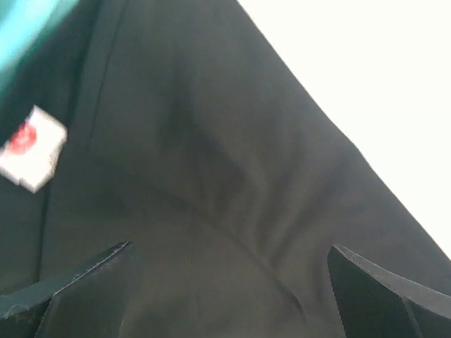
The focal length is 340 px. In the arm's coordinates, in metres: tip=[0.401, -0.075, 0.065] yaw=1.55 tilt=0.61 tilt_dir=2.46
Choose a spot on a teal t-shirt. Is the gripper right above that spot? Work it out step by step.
Teal t-shirt: pixel (0, 28)
Where the gripper would land: (195, 209)
Gap right in the image: about -0.071 m
Gap up in the image: about 0.088 m
Image right, in the arm's axes = (cos(yaw), sin(yaw)) = (cos(1.55), sin(1.55)) = (0.021, 1.000)
Image up, in the arm's axes = (-sin(yaw), cos(yaw)) = (-1.000, 0.021)
Move = gap right * image right + gap up * image up = -0.071 * (0.021, 1.000) + 0.088 * (-1.000, 0.021) = (-0.089, -0.069) m
Goal = tip + move = (0.401, -0.075) + (-0.089, -0.069) = (0.312, -0.144) m
Length of the move = sqrt((-0.089)^2 + (-0.069)^2) = 0.113 m
Lined up (within 0.02 m)? 0.113 >= 0.02, so no
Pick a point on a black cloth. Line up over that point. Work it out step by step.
Black cloth: pixel (201, 158)
Where the gripper would land: (195, 209)
Gap right in the image: about 0.004 m
Gap up in the image: about 0.029 m
Image right, in the arm's axes = (cos(yaw), sin(yaw)) = (cos(1.55), sin(1.55)) = (0.021, 1.000)
Image up, in the arm's axes = (-sin(yaw), cos(yaw)) = (-1.000, 0.021)
Move = gap right * image right + gap up * image up = 0.004 * (0.021, 1.000) + 0.029 * (-1.000, 0.021) = (-0.029, 0.005) m
Goal = tip + move = (0.401, -0.075) + (-0.029, 0.005) = (0.372, -0.070) m
Length of the move = sqrt((-0.029)^2 + 0.005^2) = 0.029 m
Lined up to begin with (within 0.02 m)? 0.029 >= 0.02, so no
